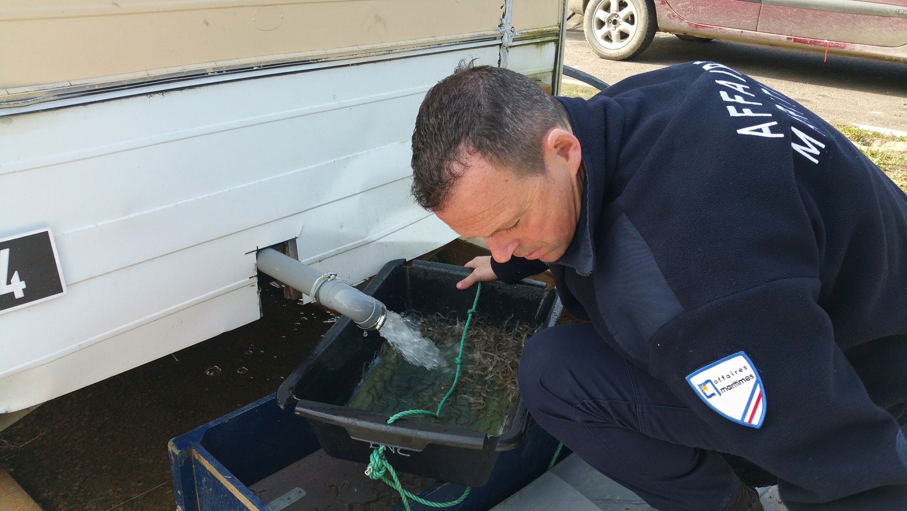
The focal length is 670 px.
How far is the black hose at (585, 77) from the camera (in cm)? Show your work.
Edge pixels: (562, 68), (608, 87)
Physical size ~ 24.3 cm
Size in pixels = sqrt((608 - 562)**2 + (87 - 68)**2) = 50 px
Depth = focal length * physical size / size in pixels = 670 * 24.3 / 50 = 325.6 cm
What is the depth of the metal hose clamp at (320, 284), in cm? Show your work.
Edge pixels: (334, 272), (314, 301)
Physical size ~ 10.7 cm
Size in pixels = sqrt((334 - 314)**2 + (301 - 272)**2) = 35 px
Depth = focal length * physical size / size in pixels = 670 * 10.7 / 35 = 204.8 cm
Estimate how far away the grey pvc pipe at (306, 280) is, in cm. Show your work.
Edge pixels: (257, 252), (383, 321)
Physical size ~ 43.1 cm
Size in pixels = sqrt((383 - 257)**2 + (321 - 252)**2) = 144 px
Depth = focal length * physical size / size in pixels = 670 * 43.1 / 144 = 200.5 cm
